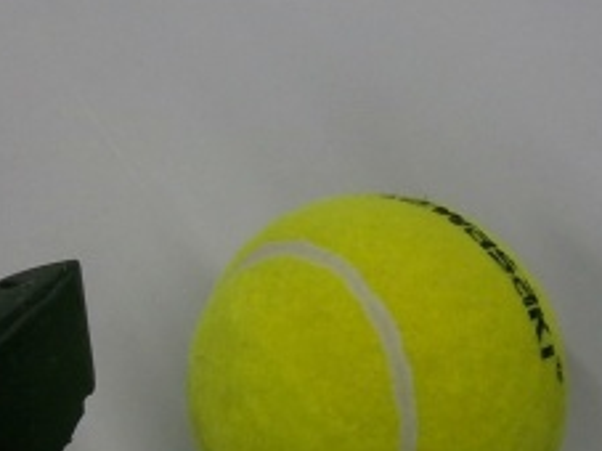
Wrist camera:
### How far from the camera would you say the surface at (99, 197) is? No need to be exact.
around 0.16 m

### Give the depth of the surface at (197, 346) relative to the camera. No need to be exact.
around 0.09 m

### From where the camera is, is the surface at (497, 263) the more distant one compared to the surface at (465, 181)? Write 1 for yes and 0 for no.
0

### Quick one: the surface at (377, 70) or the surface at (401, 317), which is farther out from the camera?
the surface at (377, 70)

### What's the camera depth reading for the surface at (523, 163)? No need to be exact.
around 0.16 m

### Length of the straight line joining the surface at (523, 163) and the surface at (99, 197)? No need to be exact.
around 0.12 m

